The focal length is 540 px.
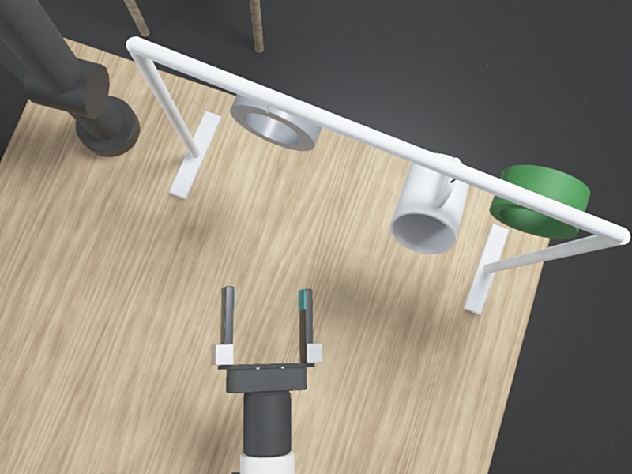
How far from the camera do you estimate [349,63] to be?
1.810m

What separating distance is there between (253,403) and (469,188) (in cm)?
55.0

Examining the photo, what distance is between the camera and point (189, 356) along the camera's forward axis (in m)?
0.905

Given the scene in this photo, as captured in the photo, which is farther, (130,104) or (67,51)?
(130,104)

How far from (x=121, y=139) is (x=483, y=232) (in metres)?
0.651

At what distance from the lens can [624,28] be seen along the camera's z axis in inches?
74.22

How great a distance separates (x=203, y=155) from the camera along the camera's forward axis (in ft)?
3.102

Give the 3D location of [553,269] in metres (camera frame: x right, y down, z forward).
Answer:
(0.768, 0.106, 1.744)

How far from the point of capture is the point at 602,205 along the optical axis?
1785 millimetres

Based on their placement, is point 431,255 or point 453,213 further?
point 431,255

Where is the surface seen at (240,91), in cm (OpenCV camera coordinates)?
(-7.8, -15.1, 56.0)

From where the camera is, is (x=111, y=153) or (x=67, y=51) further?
(x=111, y=153)

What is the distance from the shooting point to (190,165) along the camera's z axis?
0.940 metres

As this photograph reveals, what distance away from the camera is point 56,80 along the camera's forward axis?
0.699 meters

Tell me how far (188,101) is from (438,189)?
1.756ft

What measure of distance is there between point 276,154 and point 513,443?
124.5cm

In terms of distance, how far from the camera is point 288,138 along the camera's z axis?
0.694m
